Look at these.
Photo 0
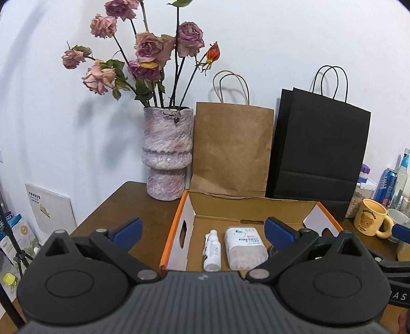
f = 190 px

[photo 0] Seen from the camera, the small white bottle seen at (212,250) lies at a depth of thirty-one centimetres.
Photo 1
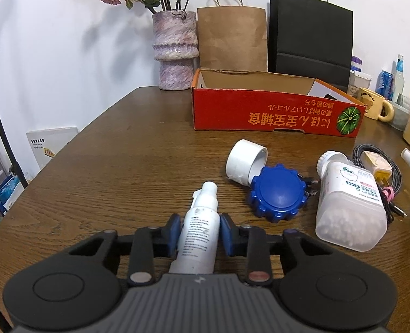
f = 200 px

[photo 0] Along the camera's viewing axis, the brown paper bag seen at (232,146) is forty-eight centimetres out.
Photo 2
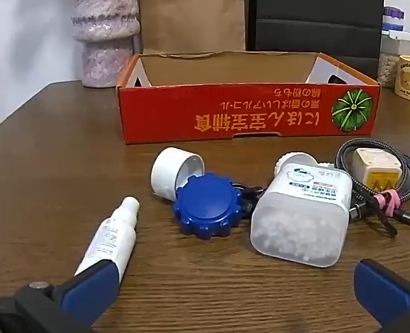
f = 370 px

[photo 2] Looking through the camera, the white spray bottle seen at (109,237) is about twenty-four centimetres away.
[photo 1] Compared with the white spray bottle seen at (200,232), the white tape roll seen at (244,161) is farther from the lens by six centimetres.
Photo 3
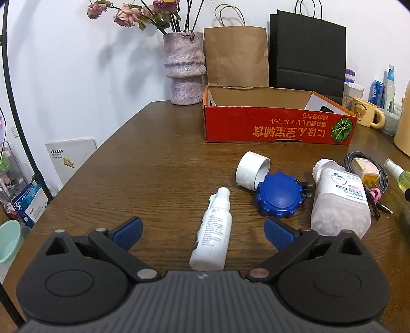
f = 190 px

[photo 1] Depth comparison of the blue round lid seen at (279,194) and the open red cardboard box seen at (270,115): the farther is the open red cardboard box.
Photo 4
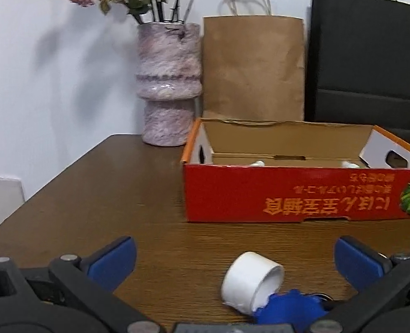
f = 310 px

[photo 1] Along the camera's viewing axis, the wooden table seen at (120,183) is twenty-two centimetres out.
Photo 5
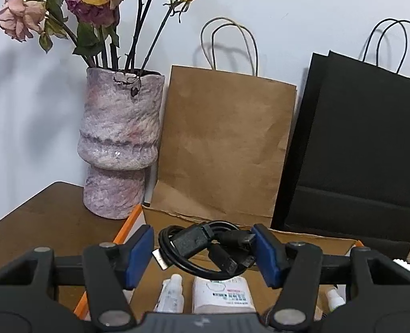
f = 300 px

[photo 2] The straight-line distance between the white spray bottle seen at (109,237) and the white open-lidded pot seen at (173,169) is nine centimetres.
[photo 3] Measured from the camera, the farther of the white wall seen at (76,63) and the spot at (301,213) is the white wall seen at (76,63).
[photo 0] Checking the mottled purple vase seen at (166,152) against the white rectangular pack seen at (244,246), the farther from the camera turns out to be the mottled purple vase.
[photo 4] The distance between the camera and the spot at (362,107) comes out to fifty-four centimetres.
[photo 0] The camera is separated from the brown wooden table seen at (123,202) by forty-seven centimetres.
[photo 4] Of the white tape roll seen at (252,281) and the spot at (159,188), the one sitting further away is the spot at (159,188).
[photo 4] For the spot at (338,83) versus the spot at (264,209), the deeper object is the spot at (338,83).
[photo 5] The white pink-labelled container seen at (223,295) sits thirty centimetres from the camera.
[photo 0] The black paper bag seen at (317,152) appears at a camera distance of forty-one centimetres.
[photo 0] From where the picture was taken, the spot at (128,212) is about forty-three centimetres away.
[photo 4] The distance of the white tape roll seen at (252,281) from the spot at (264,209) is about fourteen centimetres.
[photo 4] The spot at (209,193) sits thirty-three centimetres from the camera.
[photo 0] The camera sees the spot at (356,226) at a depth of forty-two centimetres.
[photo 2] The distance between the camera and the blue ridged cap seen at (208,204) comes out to twenty-eight centimetres.
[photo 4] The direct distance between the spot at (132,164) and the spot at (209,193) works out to twenty-three centimetres.
